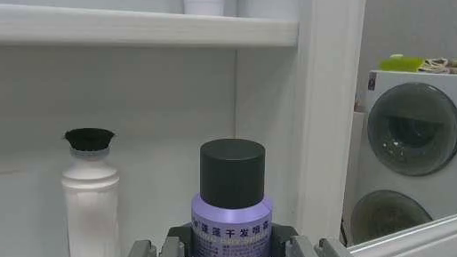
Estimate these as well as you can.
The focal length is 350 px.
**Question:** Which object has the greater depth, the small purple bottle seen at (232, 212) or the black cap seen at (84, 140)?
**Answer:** the black cap

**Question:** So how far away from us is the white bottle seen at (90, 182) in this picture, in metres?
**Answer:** 0.247 metres

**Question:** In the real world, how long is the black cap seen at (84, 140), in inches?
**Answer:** 1.1 inches

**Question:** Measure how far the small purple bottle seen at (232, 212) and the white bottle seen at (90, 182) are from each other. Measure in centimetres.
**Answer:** 11.9 centimetres

